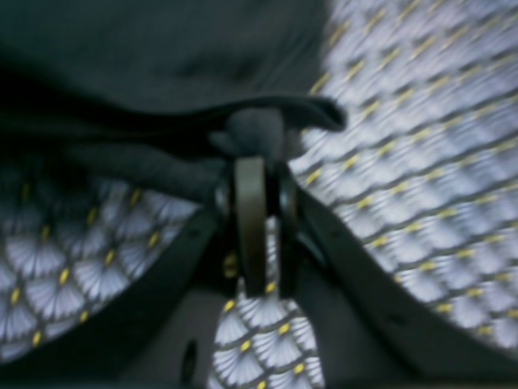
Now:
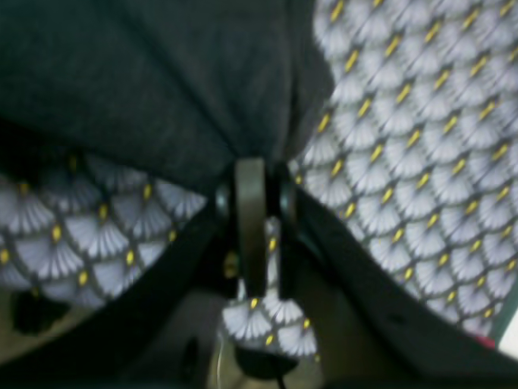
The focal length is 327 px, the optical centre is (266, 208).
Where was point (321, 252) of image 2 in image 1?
on the gripper
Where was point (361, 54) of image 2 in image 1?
hidden
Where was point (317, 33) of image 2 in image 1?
hidden
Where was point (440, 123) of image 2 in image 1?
hidden
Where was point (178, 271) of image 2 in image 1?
on the gripper
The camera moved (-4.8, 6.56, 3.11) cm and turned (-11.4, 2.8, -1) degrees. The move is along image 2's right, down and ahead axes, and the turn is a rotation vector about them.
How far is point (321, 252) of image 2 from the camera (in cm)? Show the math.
In image 1: it moves with the camera, so can't triangulate
Depth ≈ 7.8 cm
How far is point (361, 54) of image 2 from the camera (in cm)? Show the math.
In image 1: hidden, so can't triangulate
Depth ≈ 18.8 cm
